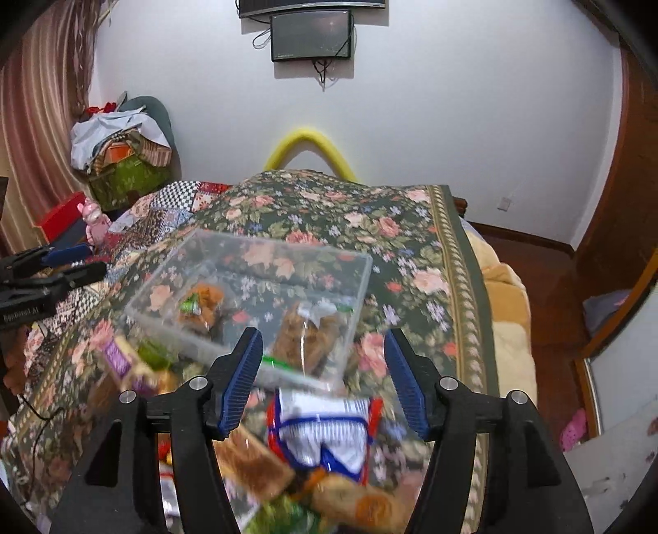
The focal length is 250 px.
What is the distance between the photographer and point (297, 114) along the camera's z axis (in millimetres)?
1179

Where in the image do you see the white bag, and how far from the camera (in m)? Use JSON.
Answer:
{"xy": [325, 436], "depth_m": 0.163}

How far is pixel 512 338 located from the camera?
26.7 centimetres

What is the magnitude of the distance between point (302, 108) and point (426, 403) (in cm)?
142.7

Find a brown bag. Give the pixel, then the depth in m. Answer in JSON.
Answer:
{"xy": [306, 337], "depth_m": 0.242}

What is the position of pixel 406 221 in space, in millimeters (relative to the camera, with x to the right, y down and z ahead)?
(170, -103, 487)

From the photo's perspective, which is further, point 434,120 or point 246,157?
point 246,157

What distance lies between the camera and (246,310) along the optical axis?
0.322 m

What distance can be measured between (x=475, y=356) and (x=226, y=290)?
1.111 feet

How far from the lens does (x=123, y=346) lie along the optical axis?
0.712ft

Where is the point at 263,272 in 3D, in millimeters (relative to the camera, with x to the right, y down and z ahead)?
(-83, -1, 356)

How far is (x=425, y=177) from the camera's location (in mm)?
1308

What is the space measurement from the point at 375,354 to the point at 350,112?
1271 millimetres

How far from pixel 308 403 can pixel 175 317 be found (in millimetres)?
211

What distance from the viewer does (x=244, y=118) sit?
1215 millimetres

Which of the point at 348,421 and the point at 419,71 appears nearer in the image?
the point at 348,421

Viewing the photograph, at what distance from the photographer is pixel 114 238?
2.466 ft

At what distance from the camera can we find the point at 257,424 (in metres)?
0.208

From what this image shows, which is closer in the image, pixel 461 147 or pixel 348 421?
pixel 348 421
